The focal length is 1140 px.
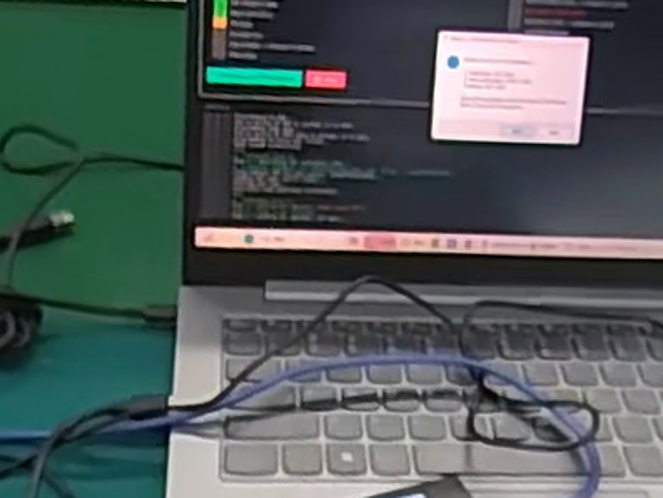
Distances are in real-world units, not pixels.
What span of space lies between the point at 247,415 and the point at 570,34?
250 millimetres

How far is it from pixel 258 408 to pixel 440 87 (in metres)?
0.188

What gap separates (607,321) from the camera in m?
0.587

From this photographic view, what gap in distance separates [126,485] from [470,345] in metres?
0.183

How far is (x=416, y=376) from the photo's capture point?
540 mm

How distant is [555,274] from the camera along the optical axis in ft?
2.013

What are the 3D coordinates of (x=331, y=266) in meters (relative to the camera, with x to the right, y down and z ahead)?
(0.000, 0.009, 0.590)

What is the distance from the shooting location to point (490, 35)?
57.4 centimetres

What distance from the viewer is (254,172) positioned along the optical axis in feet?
1.887

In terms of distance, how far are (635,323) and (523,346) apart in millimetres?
65

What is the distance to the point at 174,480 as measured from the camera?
0.476 metres

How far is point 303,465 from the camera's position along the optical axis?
48.8 centimetres

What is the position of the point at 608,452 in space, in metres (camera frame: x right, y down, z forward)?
(0.124, 0.091, 0.510)

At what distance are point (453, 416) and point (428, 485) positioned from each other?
75 millimetres

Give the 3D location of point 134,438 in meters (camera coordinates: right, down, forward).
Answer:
(-0.086, 0.083, 0.495)

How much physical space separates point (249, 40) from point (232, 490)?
0.221 m

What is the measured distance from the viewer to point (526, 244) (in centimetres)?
60.7

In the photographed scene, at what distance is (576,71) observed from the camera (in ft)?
1.898
